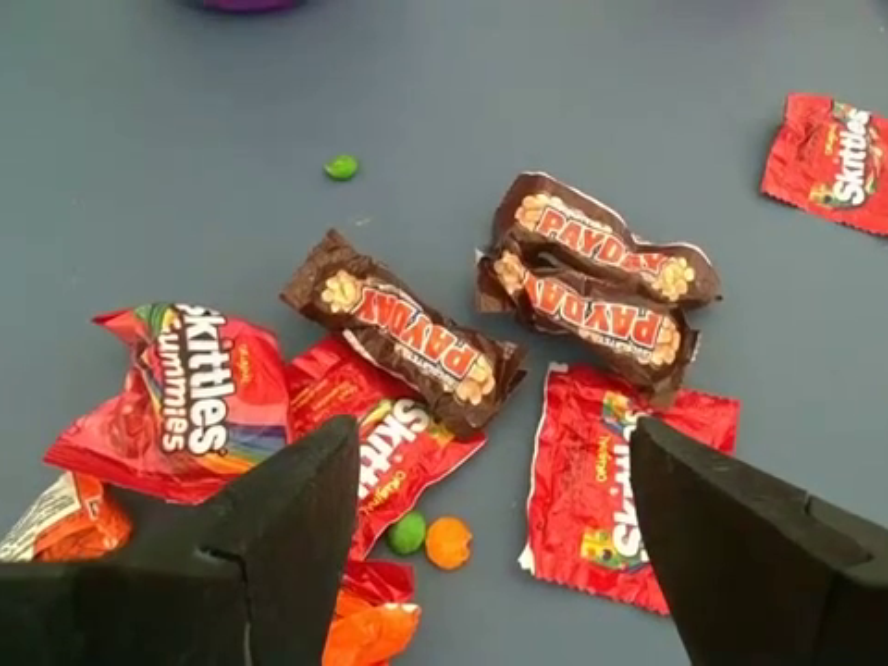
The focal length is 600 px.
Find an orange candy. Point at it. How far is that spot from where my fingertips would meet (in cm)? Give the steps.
Where the fingertips would meet: pixel (501, 438), depth ≈ 10.9 cm
Orange candy: pixel (446, 542), depth ≈ 19.9 cm
Ahead = object depth - fingertip depth = 19.9 - 10.9 = 9.0 cm
Right of the fingertips ≈ -1.0 cm
Down from the fingertips ≈ 5.0 cm
Total distance = sqrt(ahead^2 + right^2 + down^2) = sqrt(9.0^2 + (-1.0)^2 + 5.0^2) = 10.3 cm
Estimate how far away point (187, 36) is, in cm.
33.5
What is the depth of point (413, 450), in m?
0.210
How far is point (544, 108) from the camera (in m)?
0.321
